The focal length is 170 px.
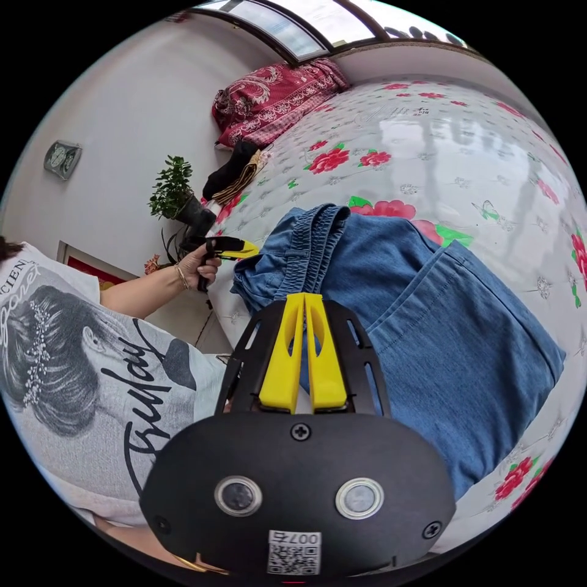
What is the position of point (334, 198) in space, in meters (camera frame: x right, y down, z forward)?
(0.084, -0.225, 0.337)

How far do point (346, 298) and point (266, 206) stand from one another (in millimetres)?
430

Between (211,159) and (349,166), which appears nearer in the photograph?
(349,166)

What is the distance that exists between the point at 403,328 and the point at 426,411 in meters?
0.101

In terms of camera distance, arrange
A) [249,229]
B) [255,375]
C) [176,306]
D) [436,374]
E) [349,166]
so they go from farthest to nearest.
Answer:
[176,306] → [249,229] → [349,166] → [436,374] → [255,375]

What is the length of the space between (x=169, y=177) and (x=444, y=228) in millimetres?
1306

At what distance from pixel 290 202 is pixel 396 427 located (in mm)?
496

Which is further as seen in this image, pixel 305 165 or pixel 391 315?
pixel 305 165

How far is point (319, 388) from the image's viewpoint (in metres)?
0.063

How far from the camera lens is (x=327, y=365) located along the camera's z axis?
2.82 inches

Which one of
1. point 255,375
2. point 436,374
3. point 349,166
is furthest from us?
point 349,166

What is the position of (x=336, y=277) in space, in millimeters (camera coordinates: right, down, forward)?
(59, -34, 246)

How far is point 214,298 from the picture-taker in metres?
0.481

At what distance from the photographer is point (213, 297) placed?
48.8 cm

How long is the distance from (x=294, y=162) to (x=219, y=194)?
41.9 centimetres

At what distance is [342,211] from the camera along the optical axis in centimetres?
23.9

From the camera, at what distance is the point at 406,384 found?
0.513 feet

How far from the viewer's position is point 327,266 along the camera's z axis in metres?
0.251

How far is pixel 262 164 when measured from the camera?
2.232 ft

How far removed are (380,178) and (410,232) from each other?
188 mm

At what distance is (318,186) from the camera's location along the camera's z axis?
0.386 metres

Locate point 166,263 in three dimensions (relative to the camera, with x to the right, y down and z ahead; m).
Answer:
(-1.082, -0.305, 1.185)
